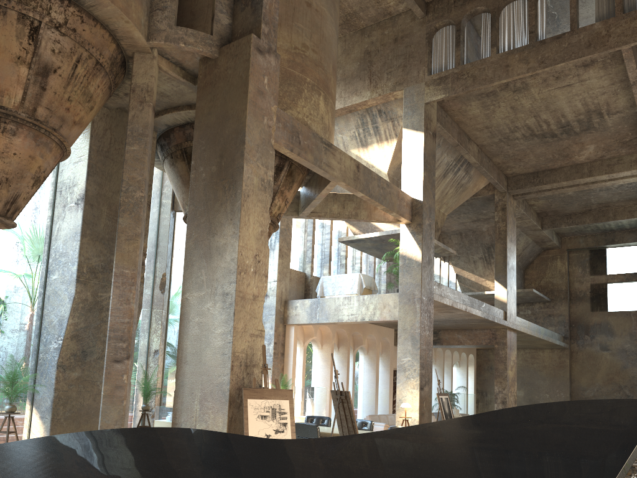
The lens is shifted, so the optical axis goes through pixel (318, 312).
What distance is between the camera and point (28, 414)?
33.2 metres

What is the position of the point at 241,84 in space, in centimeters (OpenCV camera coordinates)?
(-109, -322, 770)

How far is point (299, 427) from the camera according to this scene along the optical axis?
10.4 meters

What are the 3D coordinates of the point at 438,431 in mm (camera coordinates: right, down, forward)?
(171, 168, 775)

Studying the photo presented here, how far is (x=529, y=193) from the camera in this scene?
65.5 ft

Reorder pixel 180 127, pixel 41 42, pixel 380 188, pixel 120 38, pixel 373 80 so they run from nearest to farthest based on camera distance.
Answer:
pixel 41 42
pixel 120 38
pixel 180 127
pixel 380 188
pixel 373 80

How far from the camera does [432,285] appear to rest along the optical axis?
13756 millimetres

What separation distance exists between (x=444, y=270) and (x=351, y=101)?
1273cm

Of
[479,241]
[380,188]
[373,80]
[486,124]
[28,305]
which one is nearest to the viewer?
[380,188]

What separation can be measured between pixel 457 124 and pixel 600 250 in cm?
1429

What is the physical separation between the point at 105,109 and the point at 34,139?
8.92 feet

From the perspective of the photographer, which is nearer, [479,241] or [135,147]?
[135,147]

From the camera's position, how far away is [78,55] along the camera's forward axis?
7.33 m

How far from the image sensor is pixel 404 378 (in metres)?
13.2

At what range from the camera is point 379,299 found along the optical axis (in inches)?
564

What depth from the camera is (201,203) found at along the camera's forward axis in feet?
25.8

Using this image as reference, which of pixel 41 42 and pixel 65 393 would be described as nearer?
pixel 41 42

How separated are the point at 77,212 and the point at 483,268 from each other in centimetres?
2047

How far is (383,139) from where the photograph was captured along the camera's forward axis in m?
15.6

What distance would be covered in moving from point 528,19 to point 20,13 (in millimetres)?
11053

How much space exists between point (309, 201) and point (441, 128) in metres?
5.19

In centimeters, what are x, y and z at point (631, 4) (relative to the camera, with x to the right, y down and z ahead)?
(663, -652, 1157)

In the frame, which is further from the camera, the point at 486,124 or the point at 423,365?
the point at 486,124
